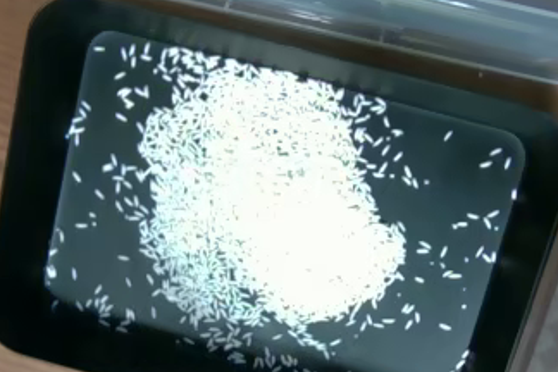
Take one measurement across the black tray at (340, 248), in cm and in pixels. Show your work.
Real size ≈ 28.3 cm
Edges: (7, 160), (532, 299)
Size in the image = √((532 − 7)² + (299 − 160)²) = 543 px
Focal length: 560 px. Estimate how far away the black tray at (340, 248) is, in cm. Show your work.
Distance from the camera = focal length × real size ÷ size in the image = 560 × 28.3 ÷ 543 = 29.2 cm
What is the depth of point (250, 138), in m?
0.307
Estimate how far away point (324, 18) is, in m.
0.293
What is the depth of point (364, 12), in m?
0.277
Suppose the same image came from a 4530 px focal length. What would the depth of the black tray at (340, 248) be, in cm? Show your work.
Distance from the camera = focal length × real size ÷ size in the image = 4530 × 28.3 ÷ 543 = 236.1 cm
